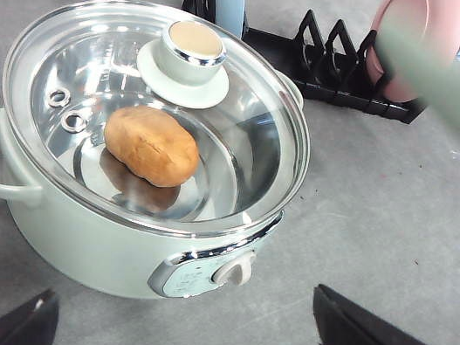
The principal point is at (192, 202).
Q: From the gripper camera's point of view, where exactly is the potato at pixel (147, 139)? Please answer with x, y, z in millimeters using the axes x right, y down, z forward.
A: -39, -54, 343
